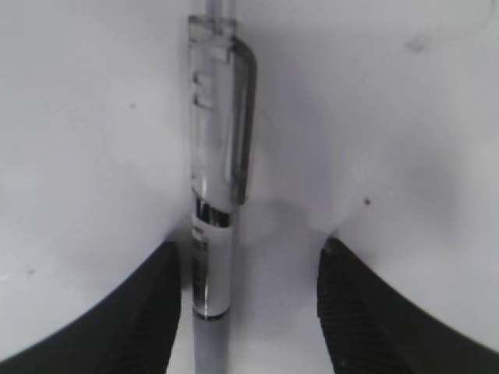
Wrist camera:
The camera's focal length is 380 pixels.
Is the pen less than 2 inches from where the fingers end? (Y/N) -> Y
